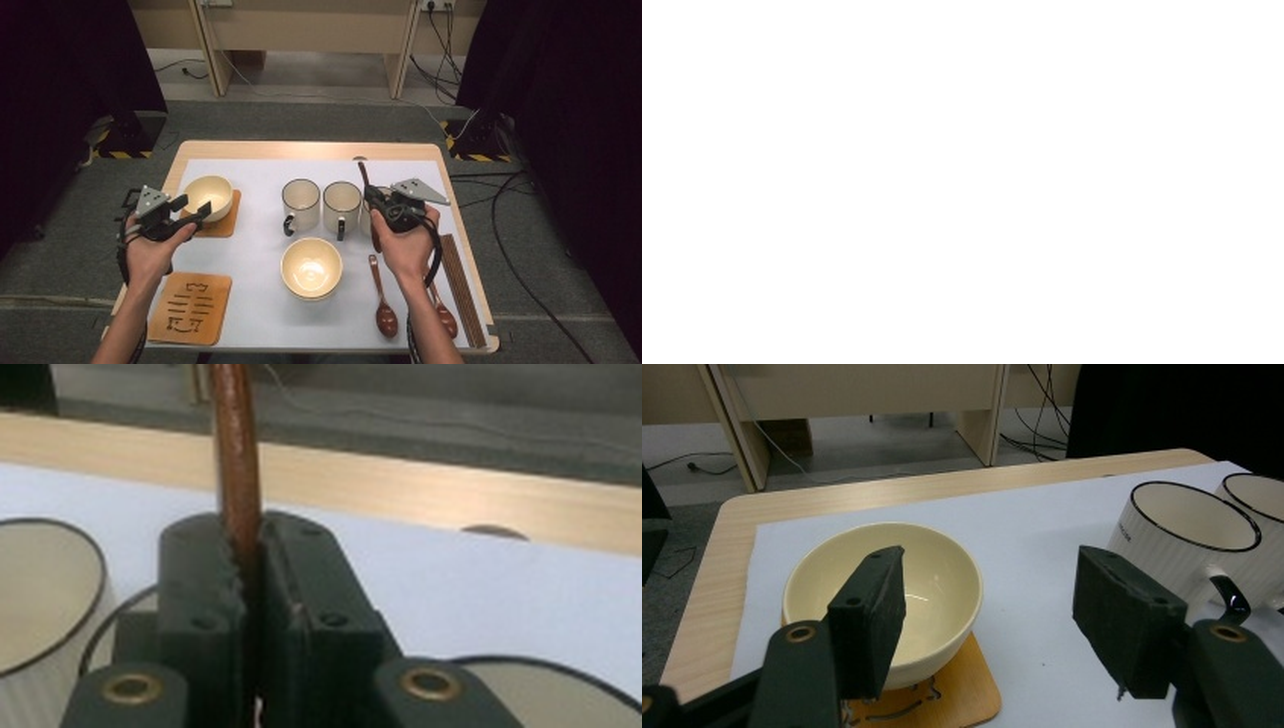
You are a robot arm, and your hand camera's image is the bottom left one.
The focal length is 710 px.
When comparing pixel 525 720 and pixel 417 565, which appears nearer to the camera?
pixel 525 720

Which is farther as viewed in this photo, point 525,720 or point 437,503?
point 437,503

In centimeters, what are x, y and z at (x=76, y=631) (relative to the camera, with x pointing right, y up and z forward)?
(-8.1, -2.9, 22.7)

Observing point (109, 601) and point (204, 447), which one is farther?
point (204, 447)

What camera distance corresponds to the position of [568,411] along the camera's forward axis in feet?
6.005

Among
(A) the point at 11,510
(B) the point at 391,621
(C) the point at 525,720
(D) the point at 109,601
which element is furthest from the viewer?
(A) the point at 11,510

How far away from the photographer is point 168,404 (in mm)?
1934

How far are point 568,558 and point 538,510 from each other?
7.2 centimetres

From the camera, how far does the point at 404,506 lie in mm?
471

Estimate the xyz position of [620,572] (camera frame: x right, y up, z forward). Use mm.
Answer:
(146, -13, 393)

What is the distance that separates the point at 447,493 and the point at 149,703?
42.7 centimetres

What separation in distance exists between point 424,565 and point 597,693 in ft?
0.617

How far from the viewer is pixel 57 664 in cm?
22.3

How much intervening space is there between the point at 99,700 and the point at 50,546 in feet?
0.754

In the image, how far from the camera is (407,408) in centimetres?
187.8

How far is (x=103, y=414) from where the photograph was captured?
190.2cm

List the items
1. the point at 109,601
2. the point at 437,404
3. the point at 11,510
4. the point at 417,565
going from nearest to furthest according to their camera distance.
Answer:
1. the point at 109,601
2. the point at 417,565
3. the point at 11,510
4. the point at 437,404

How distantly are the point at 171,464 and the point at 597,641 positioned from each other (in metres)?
0.302

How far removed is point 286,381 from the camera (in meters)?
2.011

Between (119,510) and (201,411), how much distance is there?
149.8 cm

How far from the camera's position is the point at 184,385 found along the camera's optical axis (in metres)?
2.025

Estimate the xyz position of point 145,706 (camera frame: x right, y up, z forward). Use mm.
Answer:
(-17, -15, 66)

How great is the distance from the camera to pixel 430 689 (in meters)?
0.075
